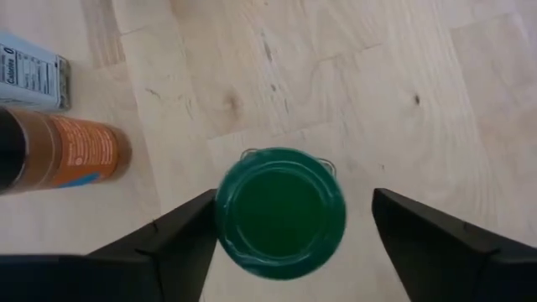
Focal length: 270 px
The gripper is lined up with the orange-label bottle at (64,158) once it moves 12.3 centimetres left and 0.2 centimetres up.
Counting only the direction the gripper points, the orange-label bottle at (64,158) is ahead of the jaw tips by 4.0 centimetres.
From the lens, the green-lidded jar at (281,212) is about 8.5 centimetres away.
